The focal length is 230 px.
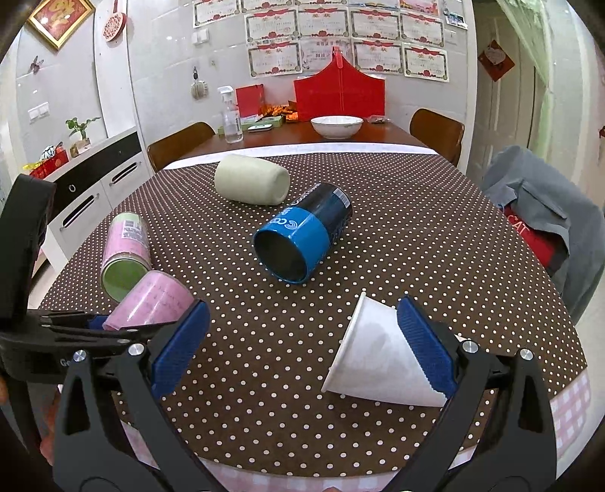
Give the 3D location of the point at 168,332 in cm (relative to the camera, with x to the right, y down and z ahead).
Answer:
(-5.4, 4.0, 7.6)

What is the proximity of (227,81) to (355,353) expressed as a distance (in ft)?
4.48

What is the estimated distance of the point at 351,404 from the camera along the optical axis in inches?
5.31

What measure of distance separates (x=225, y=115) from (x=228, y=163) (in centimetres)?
51.9

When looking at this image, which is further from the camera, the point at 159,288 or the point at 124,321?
the point at 159,288

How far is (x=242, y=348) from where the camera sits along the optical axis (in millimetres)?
180

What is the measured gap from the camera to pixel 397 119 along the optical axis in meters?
1.11

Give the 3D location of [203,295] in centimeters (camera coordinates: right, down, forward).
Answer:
(-10.9, 6.7, 23.2)

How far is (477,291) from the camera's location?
197 millimetres

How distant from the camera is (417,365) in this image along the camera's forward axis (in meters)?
0.11

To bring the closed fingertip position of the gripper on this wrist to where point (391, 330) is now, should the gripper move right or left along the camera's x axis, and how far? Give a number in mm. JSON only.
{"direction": "right", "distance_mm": 49}

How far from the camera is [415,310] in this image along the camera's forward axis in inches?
3.62

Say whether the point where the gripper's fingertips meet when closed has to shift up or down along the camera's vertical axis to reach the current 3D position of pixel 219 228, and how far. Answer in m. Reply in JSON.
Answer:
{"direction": "up", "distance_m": 0.045}

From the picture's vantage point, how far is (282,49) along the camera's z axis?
0.93 metres

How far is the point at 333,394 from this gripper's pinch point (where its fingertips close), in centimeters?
8.7

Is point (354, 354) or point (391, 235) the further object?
point (391, 235)

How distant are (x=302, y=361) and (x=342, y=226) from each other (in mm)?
150

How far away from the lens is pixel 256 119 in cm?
96.2

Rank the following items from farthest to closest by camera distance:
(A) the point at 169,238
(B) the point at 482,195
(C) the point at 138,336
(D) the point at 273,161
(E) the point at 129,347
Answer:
(D) the point at 273,161, (B) the point at 482,195, (A) the point at 169,238, (C) the point at 138,336, (E) the point at 129,347

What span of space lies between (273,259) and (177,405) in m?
0.17

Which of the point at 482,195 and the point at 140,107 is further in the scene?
the point at 140,107

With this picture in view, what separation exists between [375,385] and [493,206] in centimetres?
39.9

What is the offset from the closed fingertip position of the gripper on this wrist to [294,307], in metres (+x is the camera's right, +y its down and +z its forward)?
(-0.010, 0.033, 0.086)

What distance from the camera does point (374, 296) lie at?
0.22m

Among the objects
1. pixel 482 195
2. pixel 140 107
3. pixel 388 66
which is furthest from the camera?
pixel 140 107

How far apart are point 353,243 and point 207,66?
1.31 meters

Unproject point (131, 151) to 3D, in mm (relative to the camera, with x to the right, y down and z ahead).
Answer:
(-1115, -528, 1140)
